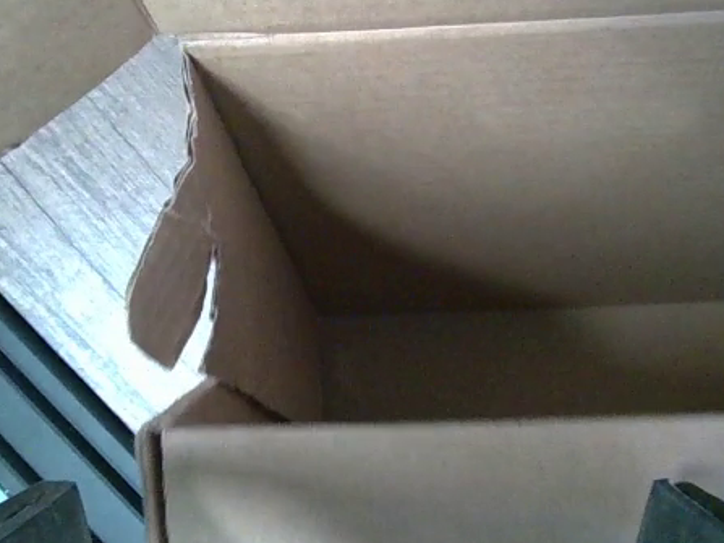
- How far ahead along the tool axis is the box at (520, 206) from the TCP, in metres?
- Roughly 0.109 metres.
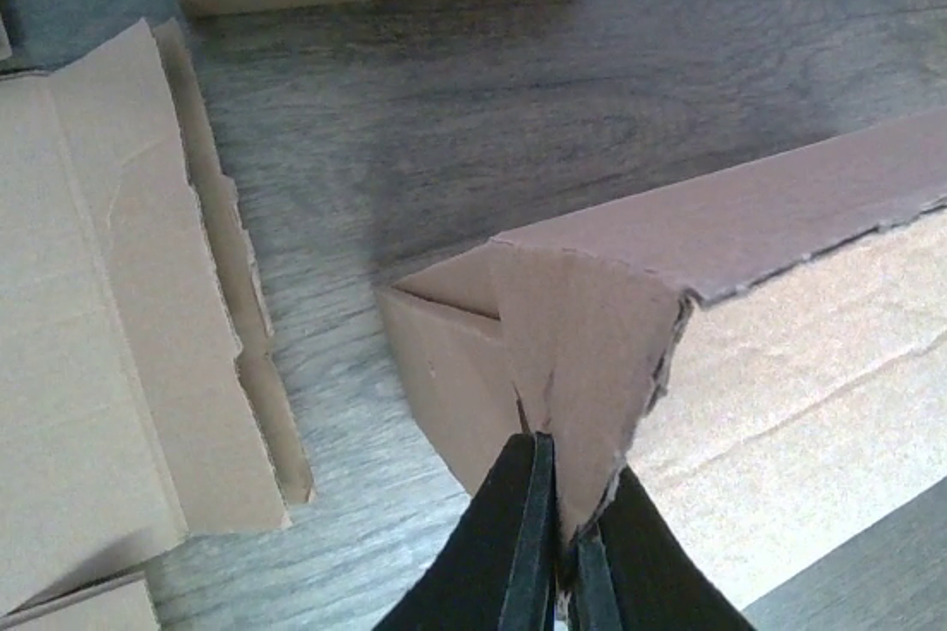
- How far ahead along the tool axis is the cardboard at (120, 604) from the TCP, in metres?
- Roughly 0.075 metres.
